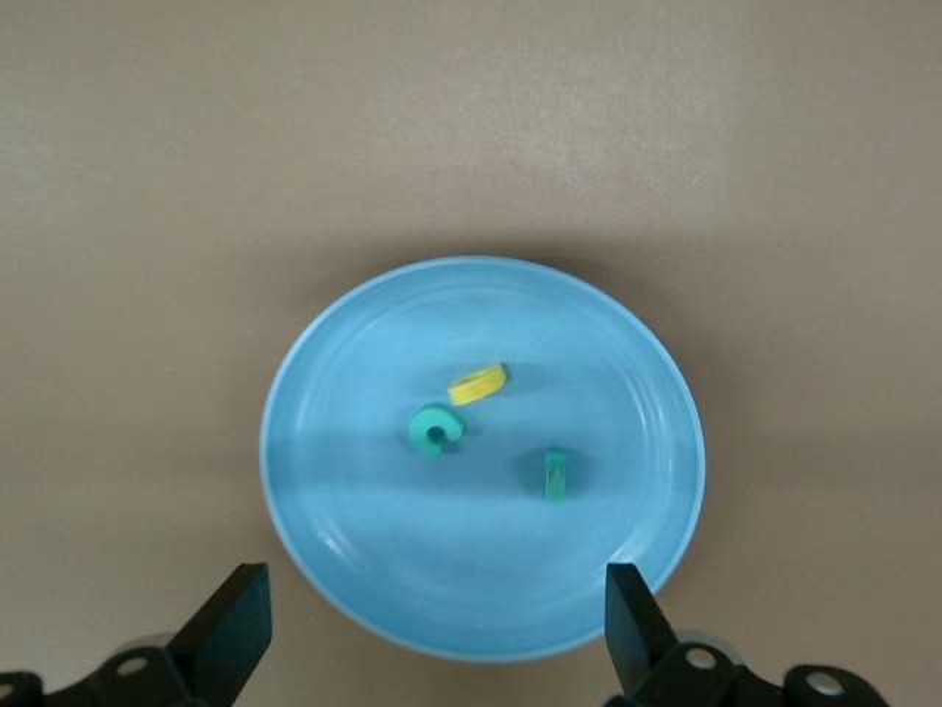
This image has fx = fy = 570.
**Question:** How much distance separates the camera from the blue plate in cm?
**Answer:** 29.6 centimeters

**Question:** teleop here, will the blue plate fit between the pads at 8.9 centimeters open? True or false?
**Answer:** false

